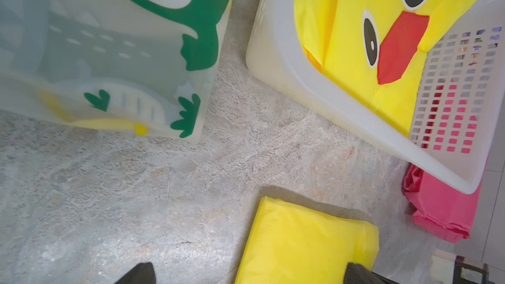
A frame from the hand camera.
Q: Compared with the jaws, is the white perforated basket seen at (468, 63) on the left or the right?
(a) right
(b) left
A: a
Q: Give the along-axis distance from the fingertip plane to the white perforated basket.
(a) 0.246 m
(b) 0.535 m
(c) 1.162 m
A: a
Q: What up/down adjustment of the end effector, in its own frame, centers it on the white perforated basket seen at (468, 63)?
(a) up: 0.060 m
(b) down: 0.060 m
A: a
